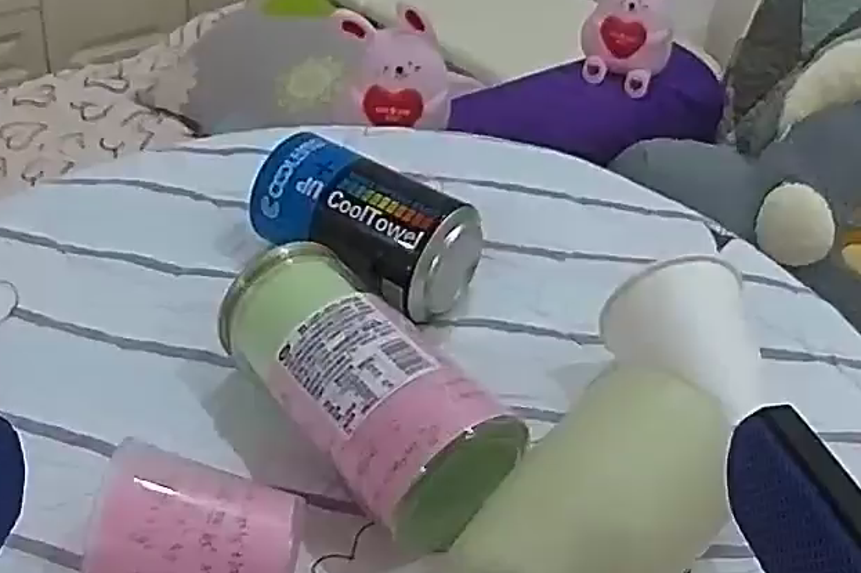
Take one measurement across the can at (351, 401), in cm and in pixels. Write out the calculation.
Actual size ≈ 5.7 cm
Endpoints: (315, 443), (414, 332)
Apparent size = √((414 − 315)² + (443 − 332)²) = 149 px
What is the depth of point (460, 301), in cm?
44.0
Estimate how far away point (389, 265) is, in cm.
40.4
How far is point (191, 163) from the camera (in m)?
0.54
